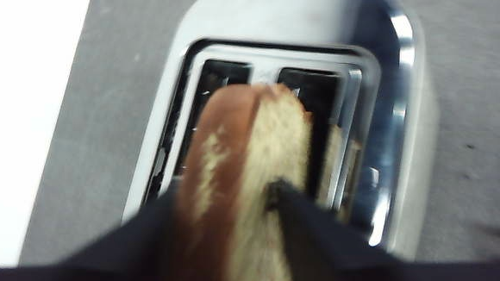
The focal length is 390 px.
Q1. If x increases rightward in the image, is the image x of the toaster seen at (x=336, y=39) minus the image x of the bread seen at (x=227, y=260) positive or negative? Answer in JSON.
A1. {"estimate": "positive"}

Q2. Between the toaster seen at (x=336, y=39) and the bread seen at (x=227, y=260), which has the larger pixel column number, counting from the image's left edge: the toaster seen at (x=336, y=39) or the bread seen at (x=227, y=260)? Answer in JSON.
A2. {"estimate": "the toaster"}

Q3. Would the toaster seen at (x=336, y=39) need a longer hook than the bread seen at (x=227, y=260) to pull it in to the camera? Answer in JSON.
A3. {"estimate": "yes"}

